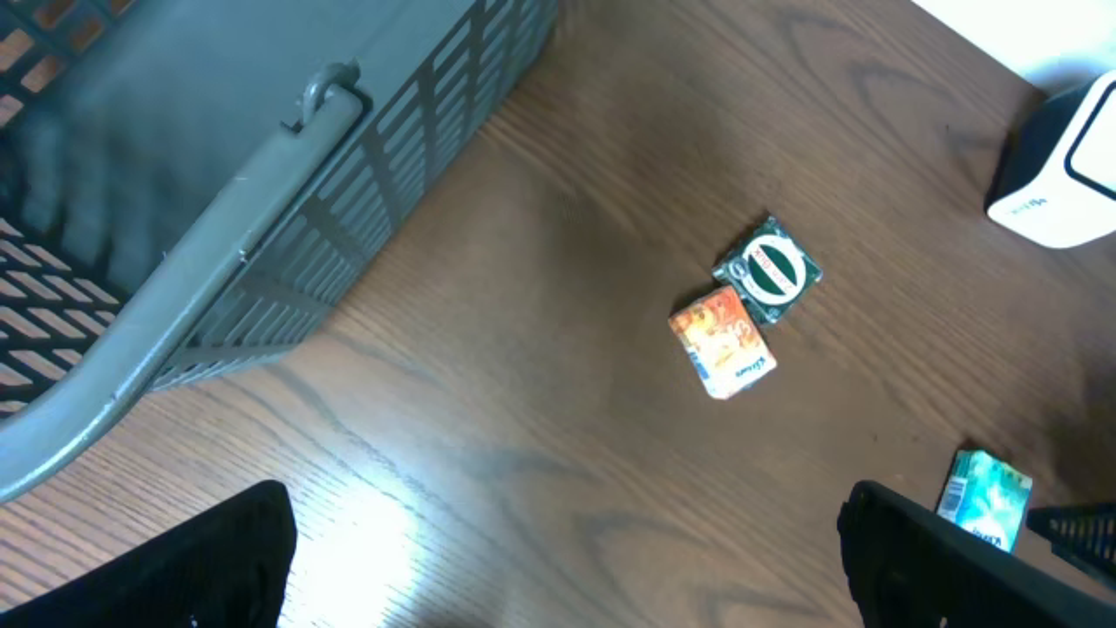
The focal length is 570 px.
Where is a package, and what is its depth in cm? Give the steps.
Position in the image: (715, 328)
Edge pixels: (698, 300), (747, 386)
Apparent span = √((747 − 698)² + (386 − 300)²) = 99 px
True span ≈ 7.6 cm
Depth = focal length × true span / apparent span = 570 × 7.6 / 99 = 43.8 cm
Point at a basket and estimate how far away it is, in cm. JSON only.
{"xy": [136, 299], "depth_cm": 16.7}
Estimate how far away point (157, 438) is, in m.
0.39
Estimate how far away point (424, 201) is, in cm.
43.7
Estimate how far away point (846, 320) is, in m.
0.48
